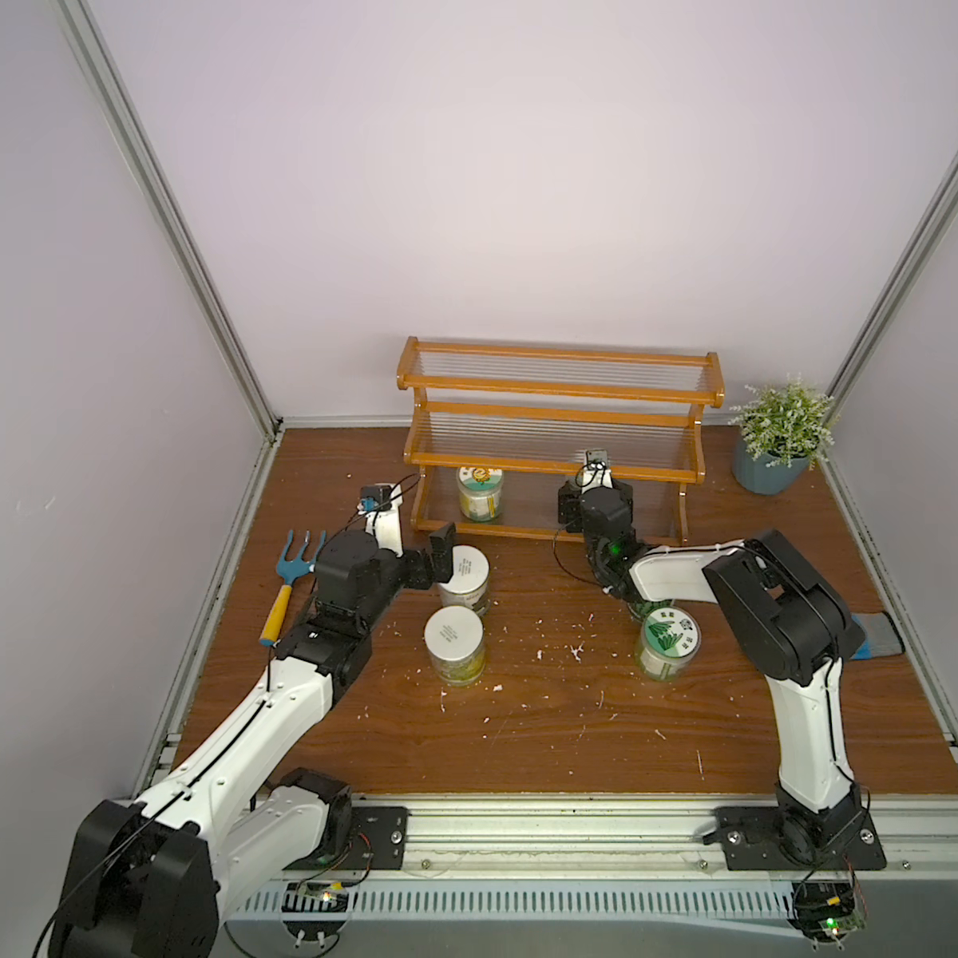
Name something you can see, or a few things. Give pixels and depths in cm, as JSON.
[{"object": "tall white tin can", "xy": [453, 635], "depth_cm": 82.6}, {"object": "aluminium rail frame", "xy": [533, 856], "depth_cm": 74.2}, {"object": "potted green plant", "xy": [766, 457], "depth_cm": 101.1}, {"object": "wooden three-tier shelf", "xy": [533, 417], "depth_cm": 97.8}]
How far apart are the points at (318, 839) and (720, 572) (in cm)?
52.3
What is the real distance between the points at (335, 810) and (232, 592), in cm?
48.0
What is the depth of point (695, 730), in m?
0.839
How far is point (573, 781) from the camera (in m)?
0.797
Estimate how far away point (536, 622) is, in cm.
94.8
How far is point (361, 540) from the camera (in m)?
0.640
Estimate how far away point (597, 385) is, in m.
0.894
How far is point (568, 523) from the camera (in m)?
0.937
